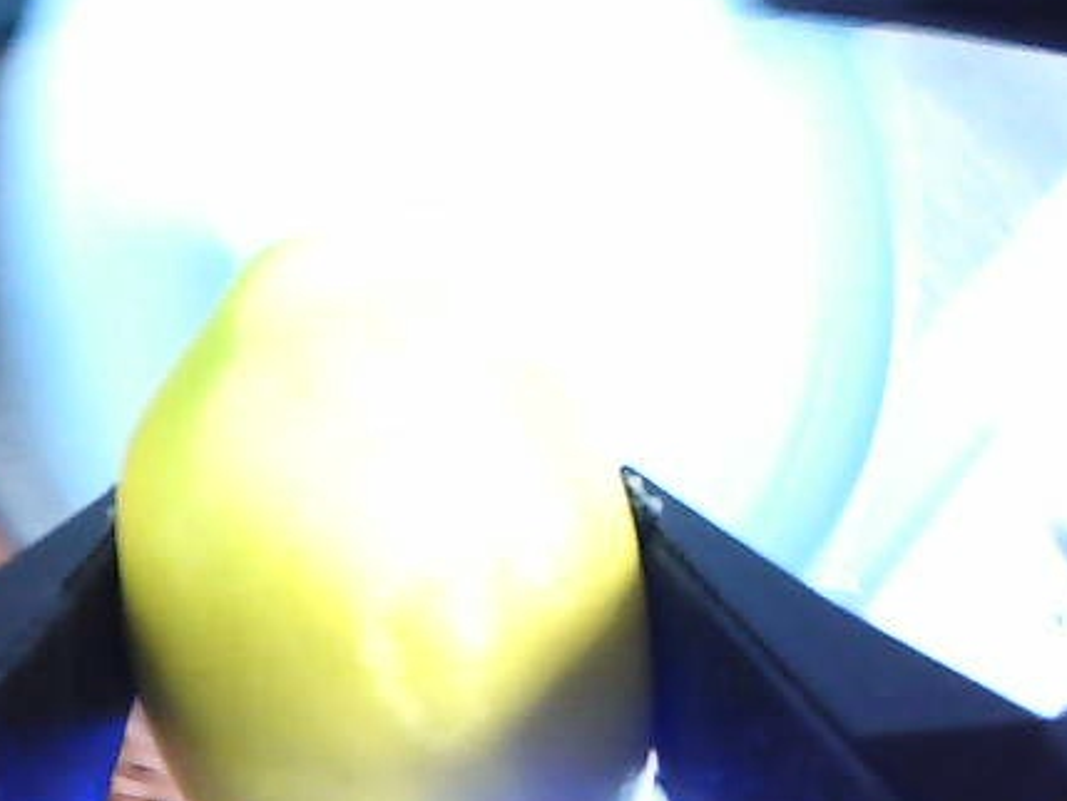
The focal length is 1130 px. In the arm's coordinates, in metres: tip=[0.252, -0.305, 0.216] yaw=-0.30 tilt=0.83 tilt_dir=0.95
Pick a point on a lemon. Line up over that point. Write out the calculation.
Lemon: pixel (379, 575)
Where the gripper would land: (383, 508)
Gap right in the image ≈ -0.013 m
Gap up in the image ≈ -0.015 m
Image right, in the arm's axes = (cos(yaw), sin(yaw)) = (cos(-0.30), sin(-0.30)) = (0.955, -0.296)
Image up, in the arm's axes = (-sin(yaw), cos(yaw)) = (0.296, 0.955)
Move = gap right × image right + gap up × image up = -0.013 × (0.955, -0.296) + (-0.015) × (0.296, 0.955) = (-0.017, -0.010) m
New position = tip + move = (0.252, -0.305) + (-0.017, -0.010) = (0.235, -0.315) m
Length of the move = √((-0.017)² + (-0.010)²) = 0.01972 m
Lined up before moving (within 0.02 m)? 0.01972 < 0.02, so yes
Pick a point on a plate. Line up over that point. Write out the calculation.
Plate: pixel (443, 83)
Where the gripper would land: (383, 508)
Gap right in the image ≈ 0.032 m
Gap up in the image ≈ 0.101 m
Image right, in the arm's axes = (cos(yaw), sin(yaw)) = (cos(-0.30), sin(-0.30)) = (0.955, -0.296)
Image up, in the arm's axes = (-sin(yaw), cos(yaw)) = (0.296, 0.955)
Move = gap right × image right + gap up × image up = 0.032 × (0.955, -0.296) + 0.101 × (0.296, 0.955) = (0.060, 0.087) m
New position = tip + move = (0.252, -0.305) + (0.060, 0.087) = (0.312, -0.218) m
Length of the move = √(0.060² + 0.087²) = 0.106 m
Lined up before moving (within 0.02 m)? 0.106 ≥ 0.02, so no
